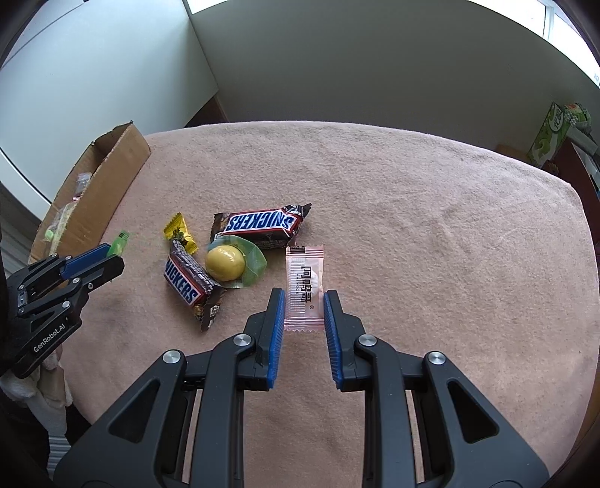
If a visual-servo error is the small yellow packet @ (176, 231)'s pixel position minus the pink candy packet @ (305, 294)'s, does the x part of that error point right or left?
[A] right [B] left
B
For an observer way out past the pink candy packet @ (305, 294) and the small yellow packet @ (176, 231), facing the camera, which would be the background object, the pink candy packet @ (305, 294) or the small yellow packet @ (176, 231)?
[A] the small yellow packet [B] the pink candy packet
B
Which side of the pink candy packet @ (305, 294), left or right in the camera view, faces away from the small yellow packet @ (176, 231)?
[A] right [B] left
A
